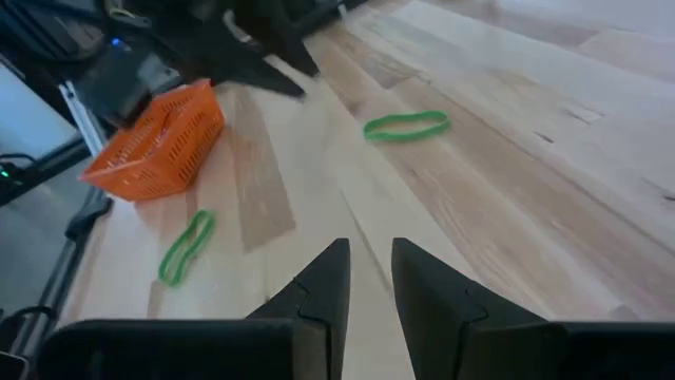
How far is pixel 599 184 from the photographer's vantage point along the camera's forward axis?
0.624ft

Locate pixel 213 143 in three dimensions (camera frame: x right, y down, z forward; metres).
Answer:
(-0.153, -0.061, 0.418)

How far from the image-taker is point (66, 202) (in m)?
0.48

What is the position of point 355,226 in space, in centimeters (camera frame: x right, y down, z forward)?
(1.2, 2.3, 24.0)

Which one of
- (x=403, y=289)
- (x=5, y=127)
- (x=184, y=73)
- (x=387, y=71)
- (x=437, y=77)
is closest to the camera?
(x=403, y=289)

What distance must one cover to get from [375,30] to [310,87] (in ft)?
0.44

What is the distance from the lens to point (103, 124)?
0.53 m

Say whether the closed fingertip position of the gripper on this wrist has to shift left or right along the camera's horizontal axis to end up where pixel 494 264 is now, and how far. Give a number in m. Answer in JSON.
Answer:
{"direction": "right", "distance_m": 0.073}

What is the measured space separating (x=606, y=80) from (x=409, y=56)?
19.0 centimetres

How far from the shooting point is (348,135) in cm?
31.8

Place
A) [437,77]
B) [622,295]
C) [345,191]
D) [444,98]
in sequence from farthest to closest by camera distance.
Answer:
[437,77] > [444,98] > [345,191] > [622,295]

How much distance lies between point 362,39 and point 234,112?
0.20 m

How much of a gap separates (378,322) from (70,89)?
0.57m

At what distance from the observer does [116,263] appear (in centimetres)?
32.6

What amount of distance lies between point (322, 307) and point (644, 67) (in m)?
0.30

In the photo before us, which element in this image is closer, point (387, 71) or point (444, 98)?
point (444, 98)

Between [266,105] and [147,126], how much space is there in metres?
0.16

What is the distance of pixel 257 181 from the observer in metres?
0.33

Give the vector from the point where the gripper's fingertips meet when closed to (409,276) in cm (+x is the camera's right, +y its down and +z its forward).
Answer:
(0.7, 0.2, -2.3)

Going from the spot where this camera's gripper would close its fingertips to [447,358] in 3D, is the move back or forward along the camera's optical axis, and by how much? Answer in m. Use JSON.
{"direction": "back", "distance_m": 0.043}

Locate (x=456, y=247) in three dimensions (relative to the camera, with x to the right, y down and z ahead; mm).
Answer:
(68, 32, 199)

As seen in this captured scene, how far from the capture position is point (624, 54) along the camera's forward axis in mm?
250

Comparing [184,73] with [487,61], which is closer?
[184,73]

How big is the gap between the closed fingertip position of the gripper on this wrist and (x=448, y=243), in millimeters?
109

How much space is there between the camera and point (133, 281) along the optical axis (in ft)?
0.97

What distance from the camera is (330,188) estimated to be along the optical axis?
278 millimetres

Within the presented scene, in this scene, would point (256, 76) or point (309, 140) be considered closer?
point (256, 76)
